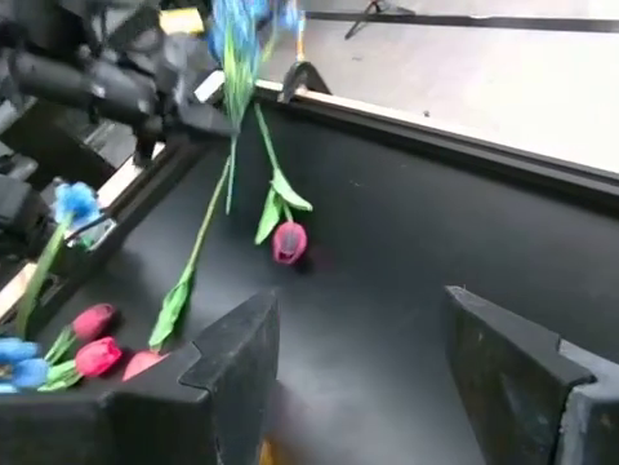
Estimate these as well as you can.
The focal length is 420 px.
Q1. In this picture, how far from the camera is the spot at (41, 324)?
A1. Approx. 59.5 cm

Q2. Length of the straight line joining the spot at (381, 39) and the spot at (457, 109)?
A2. Approx. 79.8 cm

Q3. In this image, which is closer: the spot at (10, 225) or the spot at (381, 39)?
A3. The spot at (10, 225)

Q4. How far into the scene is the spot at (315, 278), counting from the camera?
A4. Approx. 41.3 cm

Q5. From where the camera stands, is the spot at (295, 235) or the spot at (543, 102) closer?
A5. The spot at (295, 235)

